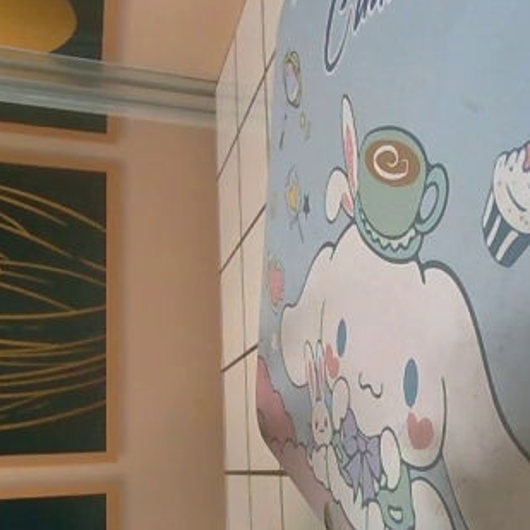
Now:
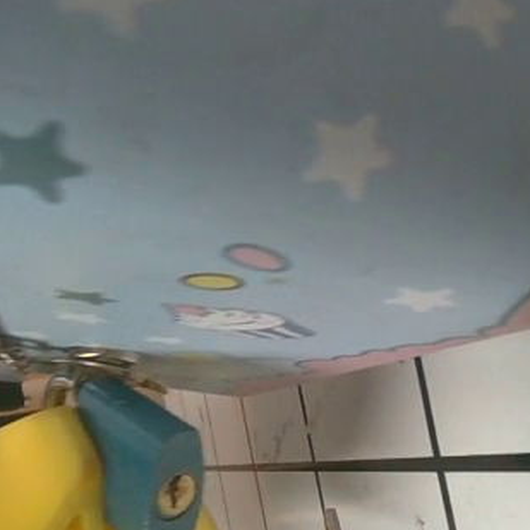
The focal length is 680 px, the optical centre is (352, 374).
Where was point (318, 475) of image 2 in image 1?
out of view
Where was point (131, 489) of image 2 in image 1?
out of view
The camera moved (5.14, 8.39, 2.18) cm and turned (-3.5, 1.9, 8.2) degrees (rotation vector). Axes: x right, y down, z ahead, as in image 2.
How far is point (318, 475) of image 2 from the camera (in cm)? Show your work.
In image 1: out of view, so can't triangulate
Estimated depth ≈ 26.5 cm
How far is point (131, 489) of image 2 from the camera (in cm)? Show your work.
In image 1: out of view, so can't triangulate
Estimated depth ≈ 11.1 cm
